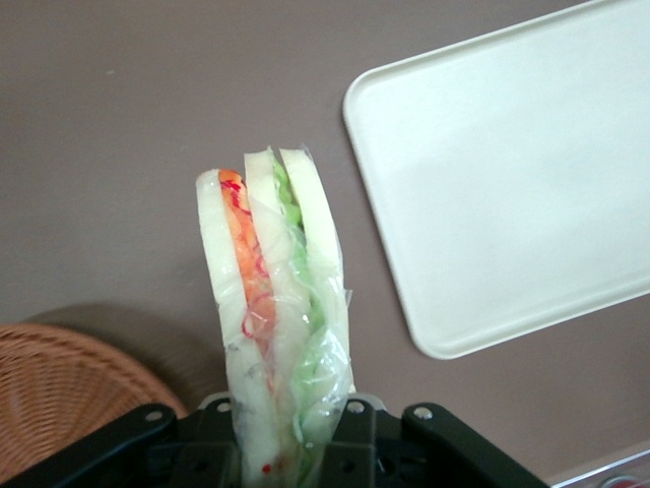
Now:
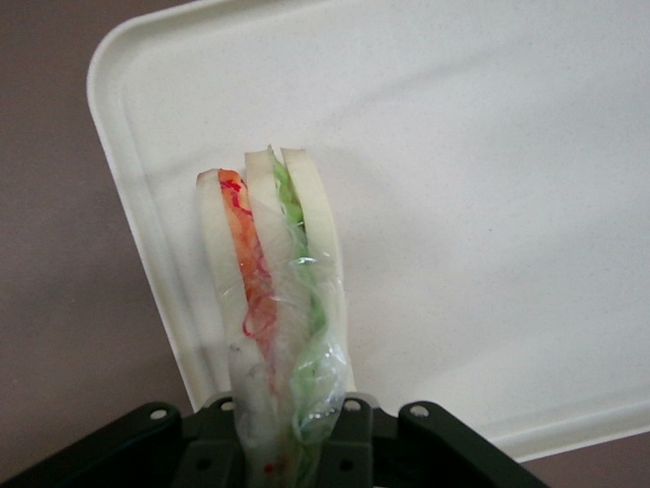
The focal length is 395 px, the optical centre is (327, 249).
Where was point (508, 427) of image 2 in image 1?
[579, 296]
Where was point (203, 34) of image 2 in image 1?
[399, 74]
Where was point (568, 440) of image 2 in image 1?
[616, 301]
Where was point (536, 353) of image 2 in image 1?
[592, 247]
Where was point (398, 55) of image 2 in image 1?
[502, 81]
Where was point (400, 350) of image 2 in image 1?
[512, 249]
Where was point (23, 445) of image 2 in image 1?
hidden
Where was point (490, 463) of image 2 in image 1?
on the gripper
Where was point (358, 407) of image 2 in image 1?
on the gripper
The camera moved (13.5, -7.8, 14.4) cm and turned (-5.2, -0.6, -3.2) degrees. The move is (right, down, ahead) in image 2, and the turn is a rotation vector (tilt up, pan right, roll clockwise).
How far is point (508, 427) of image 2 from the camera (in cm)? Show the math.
Same point in image 1: (579, 296)
Lens distortion: small
Without the rotation = (579, 296) rotated by (5.2, 0.6, 3.2) degrees = (581, 274)
Shift in y = 274 - 427 = -153 px
Pixels from centre = 274 - 249 = 25 px
Depth = (focal length * move down - pixels from centre * move ahead) / shift = (395 * (-7.8) - 25 * 14.4) / (-153) = (-3081 - 360) / (-153) = -3441 / (-153) = 22.5 cm
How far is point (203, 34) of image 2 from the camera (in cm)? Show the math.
Same point in image 1: (399, 74)
Lens distortion: small
Without the rotation = (399, 74) rotated by (5.2, 0.6, 3.2) degrees = (418, 33)
Shift in x = 418 - 203 = 215 px
Pixels from centre = 418 - 327 = 91 px
Depth = (focal length * move right - pixels from centre * move ahead) / shift = (395 * 13.5 - 91 * 14.4) / 215 = (5332.5 - 1310.4) / 215 = 4022.1 / 215 = 18.7 cm
